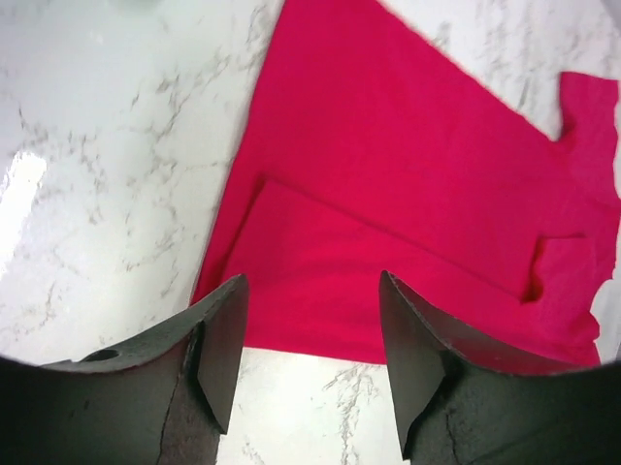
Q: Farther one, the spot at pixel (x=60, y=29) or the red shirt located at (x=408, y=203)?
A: The red shirt located at (x=408, y=203)
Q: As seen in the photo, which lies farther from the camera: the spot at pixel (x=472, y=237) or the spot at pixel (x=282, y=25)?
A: The spot at pixel (x=472, y=237)
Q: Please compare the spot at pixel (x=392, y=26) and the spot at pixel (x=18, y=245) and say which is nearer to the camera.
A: The spot at pixel (x=18, y=245)
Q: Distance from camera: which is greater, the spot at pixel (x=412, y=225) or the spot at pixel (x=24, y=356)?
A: The spot at pixel (x=412, y=225)
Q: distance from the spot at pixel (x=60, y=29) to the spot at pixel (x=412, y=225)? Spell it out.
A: Thirty-two centimetres
